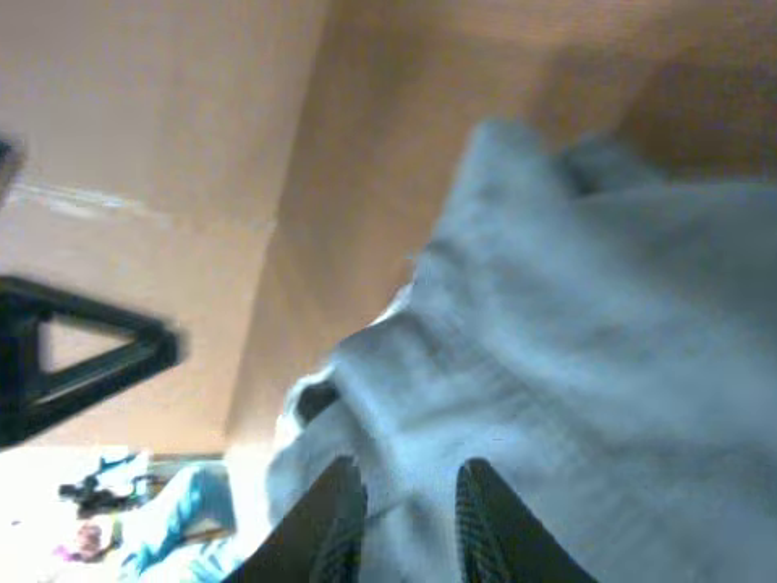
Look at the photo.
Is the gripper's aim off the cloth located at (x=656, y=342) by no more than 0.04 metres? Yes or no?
no
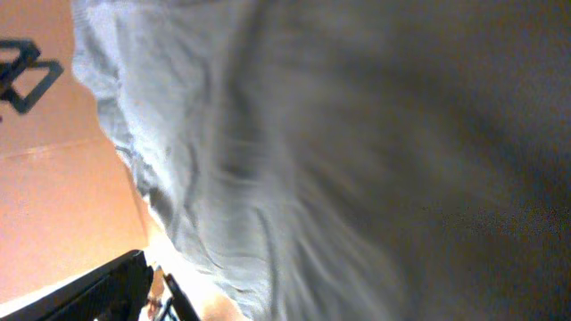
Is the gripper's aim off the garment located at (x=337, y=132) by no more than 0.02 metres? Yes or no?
no
